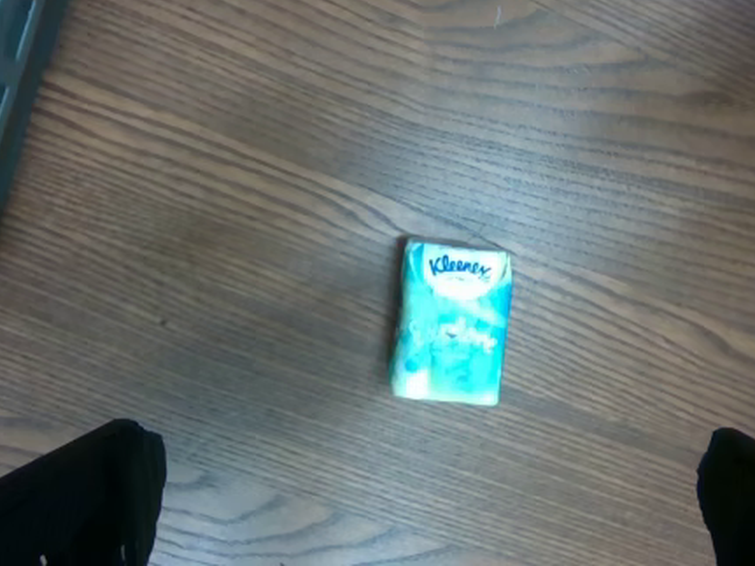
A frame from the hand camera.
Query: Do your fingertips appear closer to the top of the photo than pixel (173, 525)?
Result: yes
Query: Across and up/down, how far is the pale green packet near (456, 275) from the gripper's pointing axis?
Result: right 0.6in, down 2.2in
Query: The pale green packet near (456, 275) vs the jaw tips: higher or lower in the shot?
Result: higher
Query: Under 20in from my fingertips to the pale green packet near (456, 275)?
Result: yes
